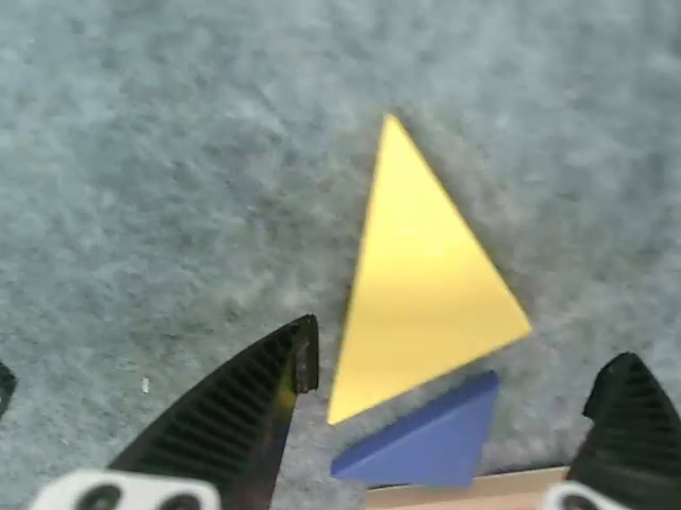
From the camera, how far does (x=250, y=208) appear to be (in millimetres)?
123

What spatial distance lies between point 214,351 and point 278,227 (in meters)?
0.049

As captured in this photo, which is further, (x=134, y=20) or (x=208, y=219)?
(x=208, y=219)

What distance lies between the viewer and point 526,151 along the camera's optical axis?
0.377 ft

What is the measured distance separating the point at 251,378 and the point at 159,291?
53 mm

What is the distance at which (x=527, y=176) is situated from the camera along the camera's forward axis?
11.8 cm

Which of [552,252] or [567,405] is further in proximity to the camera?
[567,405]

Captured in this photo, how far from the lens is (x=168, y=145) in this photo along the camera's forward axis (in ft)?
0.378

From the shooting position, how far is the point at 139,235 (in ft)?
0.419

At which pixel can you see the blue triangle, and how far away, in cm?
[426,440], 15.6 cm

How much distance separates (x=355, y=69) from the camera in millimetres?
106

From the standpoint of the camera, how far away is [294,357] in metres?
0.111

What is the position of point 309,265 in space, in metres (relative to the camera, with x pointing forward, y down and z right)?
(0.132, 0.003, -0.011)

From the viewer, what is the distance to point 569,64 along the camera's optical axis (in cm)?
10.6

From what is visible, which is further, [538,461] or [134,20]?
[538,461]

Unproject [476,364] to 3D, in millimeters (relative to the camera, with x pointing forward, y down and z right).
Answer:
(148, 34, 39)

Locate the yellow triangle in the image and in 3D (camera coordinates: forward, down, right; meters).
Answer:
(426,276), at (0.124, 0.005, 0.020)

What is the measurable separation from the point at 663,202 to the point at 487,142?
48 mm
